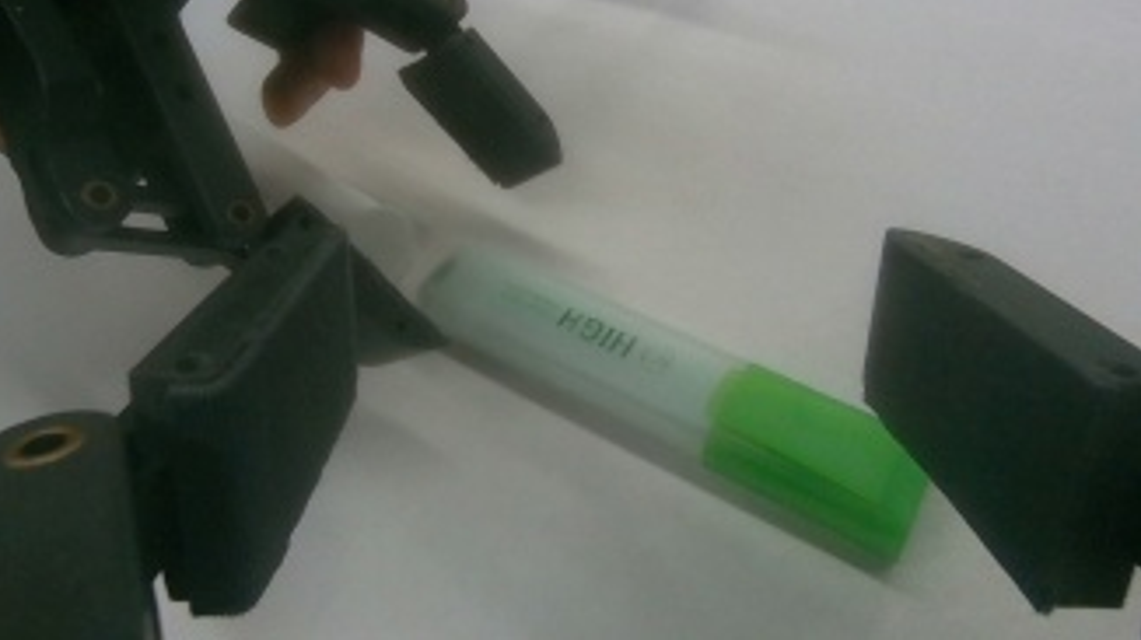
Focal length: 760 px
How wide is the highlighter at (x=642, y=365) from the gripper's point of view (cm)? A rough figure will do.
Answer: 3 cm
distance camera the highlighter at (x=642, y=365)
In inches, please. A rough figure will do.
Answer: 7 in
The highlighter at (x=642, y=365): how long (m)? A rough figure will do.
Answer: 0.12 m
